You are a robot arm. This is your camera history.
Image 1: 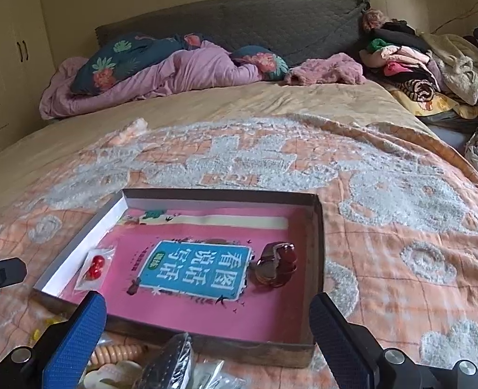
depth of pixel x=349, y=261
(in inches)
12.2 inches from the camera.
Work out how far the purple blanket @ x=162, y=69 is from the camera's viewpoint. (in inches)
Roughly 56.9 inches.
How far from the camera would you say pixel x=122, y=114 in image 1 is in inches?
Estimated at 48.4 inches.
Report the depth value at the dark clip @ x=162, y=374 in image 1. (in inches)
7.0 inches, roughly.
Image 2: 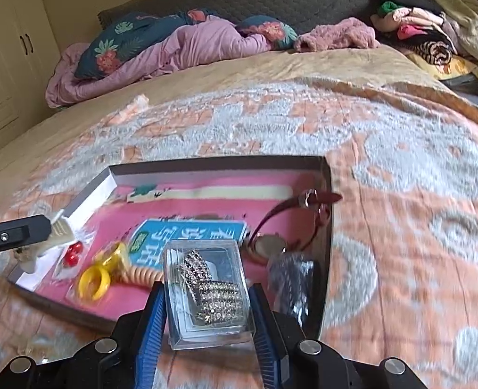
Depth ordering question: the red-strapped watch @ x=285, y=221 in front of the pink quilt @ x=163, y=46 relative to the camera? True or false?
True.
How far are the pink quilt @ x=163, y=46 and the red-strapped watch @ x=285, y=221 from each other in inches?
The distance is about 55.8 inches.
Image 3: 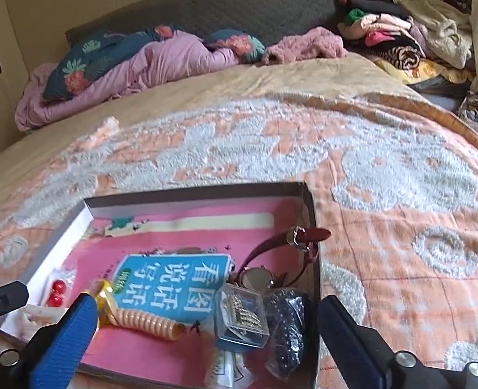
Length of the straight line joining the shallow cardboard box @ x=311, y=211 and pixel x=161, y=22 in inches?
Somewhere around 80.5 inches.
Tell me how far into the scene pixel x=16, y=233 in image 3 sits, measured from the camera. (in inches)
Looks like 14.8 inches.
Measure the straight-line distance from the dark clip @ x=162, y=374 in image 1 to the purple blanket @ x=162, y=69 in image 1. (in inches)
That's roughly 61.0 inches.
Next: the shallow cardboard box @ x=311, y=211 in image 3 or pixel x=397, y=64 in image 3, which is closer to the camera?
I'd say the shallow cardboard box @ x=311, y=211 in image 3.
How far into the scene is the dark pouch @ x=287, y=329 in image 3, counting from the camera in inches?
6.8 inches from the camera.
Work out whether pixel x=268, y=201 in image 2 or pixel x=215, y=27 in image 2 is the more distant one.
Pixel x=215, y=27 in image 2 is the more distant one.
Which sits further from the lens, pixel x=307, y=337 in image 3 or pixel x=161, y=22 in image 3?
It would be pixel x=161, y=22 in image 3.
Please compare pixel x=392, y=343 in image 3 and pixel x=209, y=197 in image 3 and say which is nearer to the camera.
The nearer one is pixel x=392, y=343 in image 3.
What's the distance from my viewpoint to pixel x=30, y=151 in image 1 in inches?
Somewhere near 38.8 inches.
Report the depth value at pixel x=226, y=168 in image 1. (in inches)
Depth: 21.9 inches.
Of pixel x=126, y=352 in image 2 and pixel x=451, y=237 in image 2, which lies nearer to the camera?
Pixel x=126, y=352 in image 2.
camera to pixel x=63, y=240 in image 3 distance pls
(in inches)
Maybe 12.6 inches.
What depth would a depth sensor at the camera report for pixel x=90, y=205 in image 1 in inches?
About 18.7 inches from the camera.
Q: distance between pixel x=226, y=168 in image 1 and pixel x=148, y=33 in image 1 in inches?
I'd say 77.8 inches.
